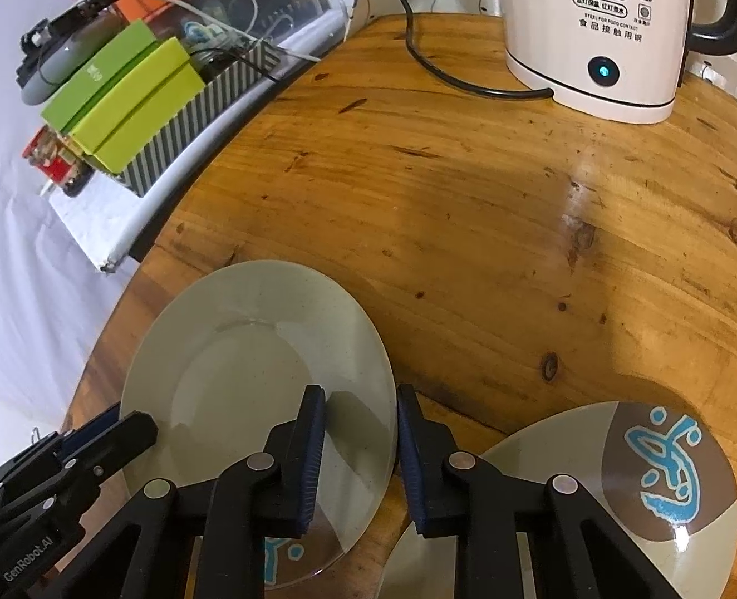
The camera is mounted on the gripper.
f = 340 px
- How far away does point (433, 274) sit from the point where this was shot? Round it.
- Around 0.15 m
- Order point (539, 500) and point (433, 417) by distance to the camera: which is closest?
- Point (539, 500)
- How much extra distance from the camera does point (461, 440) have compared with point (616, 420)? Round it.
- Around 0.03 m
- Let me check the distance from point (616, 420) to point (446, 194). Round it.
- Around 0.13 m
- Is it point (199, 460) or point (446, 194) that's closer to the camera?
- Point (199, 460)
